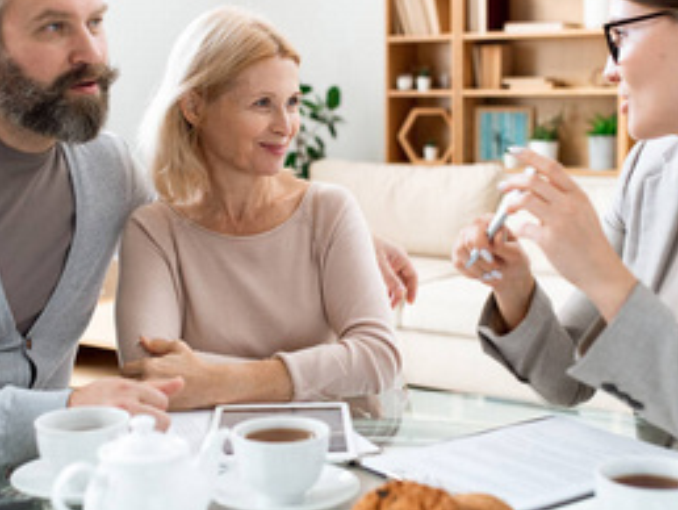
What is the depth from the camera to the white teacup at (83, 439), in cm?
110.5
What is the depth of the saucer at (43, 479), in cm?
113.9
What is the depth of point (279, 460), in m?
1.022
